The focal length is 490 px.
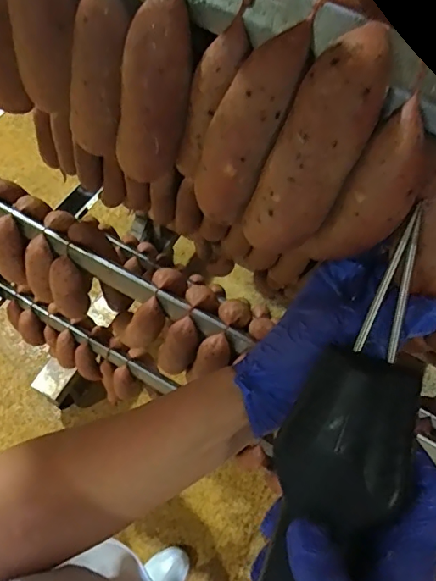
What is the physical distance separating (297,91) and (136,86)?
0.283ft

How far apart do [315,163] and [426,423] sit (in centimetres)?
70.7

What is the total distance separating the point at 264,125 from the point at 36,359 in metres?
1.336

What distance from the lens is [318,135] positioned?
0.675 feet

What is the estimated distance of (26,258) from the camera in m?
0.533

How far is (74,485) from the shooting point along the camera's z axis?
0.942 feet

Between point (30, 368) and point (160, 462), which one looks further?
point (30, 368)

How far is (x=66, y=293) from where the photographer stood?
539 millimetres

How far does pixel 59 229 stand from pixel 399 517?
1.455ft

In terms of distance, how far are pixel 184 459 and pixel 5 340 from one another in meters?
1.259

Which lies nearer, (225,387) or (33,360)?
(225,387)

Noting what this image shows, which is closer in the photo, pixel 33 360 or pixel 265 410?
pixel 265 410

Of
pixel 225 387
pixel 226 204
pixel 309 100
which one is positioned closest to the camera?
pixel 309 100

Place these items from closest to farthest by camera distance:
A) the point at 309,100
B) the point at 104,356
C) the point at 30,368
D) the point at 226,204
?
the point at 309,100, the point at 226,204, the point at 104,356, the point at 30,368

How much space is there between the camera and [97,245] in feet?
1.810

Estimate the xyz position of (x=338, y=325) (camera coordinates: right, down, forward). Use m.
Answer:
(0.066, 0.019, 0.266)

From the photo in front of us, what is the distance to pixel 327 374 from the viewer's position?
0.820 feet

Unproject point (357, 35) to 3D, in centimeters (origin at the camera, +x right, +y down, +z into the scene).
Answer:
(5.7, -10.5, 19.9)

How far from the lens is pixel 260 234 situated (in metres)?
0.255

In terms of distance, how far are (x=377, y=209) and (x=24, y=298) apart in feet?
2.405

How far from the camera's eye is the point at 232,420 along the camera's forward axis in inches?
11.53

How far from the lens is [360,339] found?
24.6 centimetres

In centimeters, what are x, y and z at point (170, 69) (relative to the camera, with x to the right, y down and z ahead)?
(-2.3, -10.9, 23.8)
